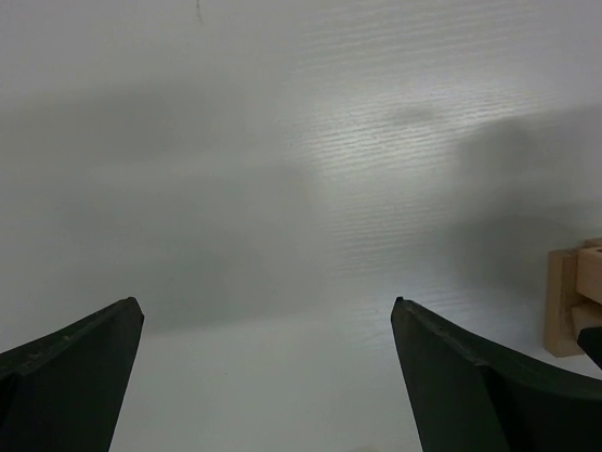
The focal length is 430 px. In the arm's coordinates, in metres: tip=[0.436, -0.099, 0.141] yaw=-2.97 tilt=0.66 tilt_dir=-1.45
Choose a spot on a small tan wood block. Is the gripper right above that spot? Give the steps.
Small tan wood block: at (600, 282)
Where the gripper would land: (264, 242)
Error right in the picture ~ 0.206 m
Error up in the picture ~ -0.022 m
Picture right, in the arm's axes = (cos(yaw), sin(yaw)) = (cos(-2.97), sin(-2.97)) = (-0.985, -0.171)
Picture up, in the arm's axes = (-sin(yaw), cos(yaw)) = (0.171, -0.985)
Move = error right * picture right + error up * picture up = 0.206 * (-0.985, -0.171) + (-0.022) * (0.171, -0.985) = (-0.207, -0.014) m
Goal = tip + move = (0.436, -0.099) + (-0.207, -0.014) = (0.229, -0.113) m
Distance to move = sqrt((-0.207)**2 + (-0.014)**2) = 0.207 m
Lined up (within 0.02 m)? 0.207 >= 0.02, so no
